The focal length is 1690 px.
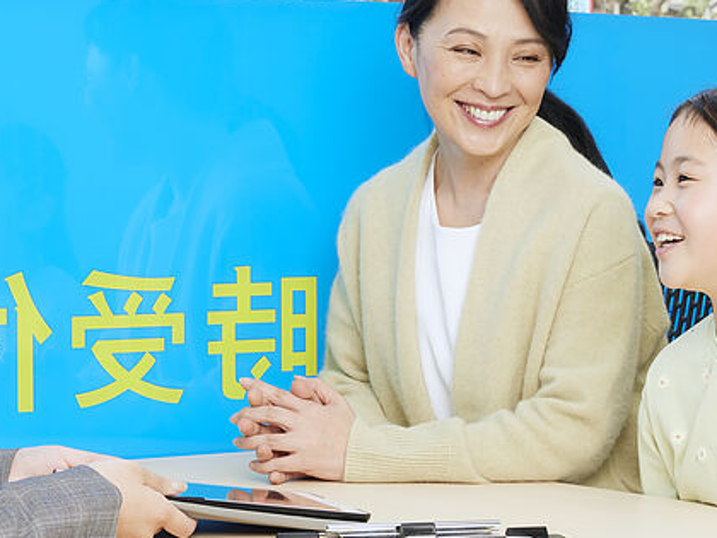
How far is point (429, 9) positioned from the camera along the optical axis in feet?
7.96

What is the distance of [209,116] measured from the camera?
2.74m

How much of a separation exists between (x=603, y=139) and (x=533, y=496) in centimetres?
137

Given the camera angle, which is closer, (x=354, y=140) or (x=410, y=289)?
(x=410, y=289)

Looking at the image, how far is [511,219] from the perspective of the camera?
223 centimetres

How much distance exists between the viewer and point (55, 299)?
259cm

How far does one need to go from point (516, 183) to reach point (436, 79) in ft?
0.67

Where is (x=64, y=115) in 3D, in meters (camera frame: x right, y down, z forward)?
(-0.46, -0.24, 2.59)

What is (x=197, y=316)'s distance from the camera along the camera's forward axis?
107 inches

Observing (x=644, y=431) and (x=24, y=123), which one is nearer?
(x=644, y=431)

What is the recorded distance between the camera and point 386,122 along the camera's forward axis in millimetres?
2938

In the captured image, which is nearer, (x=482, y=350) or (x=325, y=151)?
(x=482, y=350)

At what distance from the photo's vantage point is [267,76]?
280 centimetres

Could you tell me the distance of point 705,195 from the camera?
6.39ft

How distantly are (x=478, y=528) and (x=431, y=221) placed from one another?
0.81 meters

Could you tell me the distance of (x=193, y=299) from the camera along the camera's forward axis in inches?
107

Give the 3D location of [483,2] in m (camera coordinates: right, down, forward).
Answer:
(0.18, -0.37, 2.37)

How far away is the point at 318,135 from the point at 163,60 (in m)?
0.31

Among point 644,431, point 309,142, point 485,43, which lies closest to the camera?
point 644,431

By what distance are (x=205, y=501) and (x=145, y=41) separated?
118cm

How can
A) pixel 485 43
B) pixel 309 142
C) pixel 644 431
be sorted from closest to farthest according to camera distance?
pixel 644 431 → pixel 485 43 → pixel 309 142

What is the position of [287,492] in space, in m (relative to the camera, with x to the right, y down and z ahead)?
(-0.08, 0.24, 1.81)

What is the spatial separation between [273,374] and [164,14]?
2.03ft
